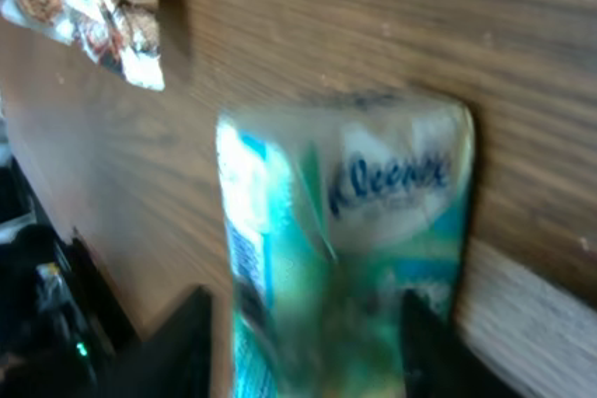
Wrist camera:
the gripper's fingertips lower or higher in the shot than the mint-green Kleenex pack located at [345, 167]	lower
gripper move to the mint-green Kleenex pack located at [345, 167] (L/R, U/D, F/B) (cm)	right by 0; up by 3; back by 0
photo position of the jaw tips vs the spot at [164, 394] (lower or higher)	higher
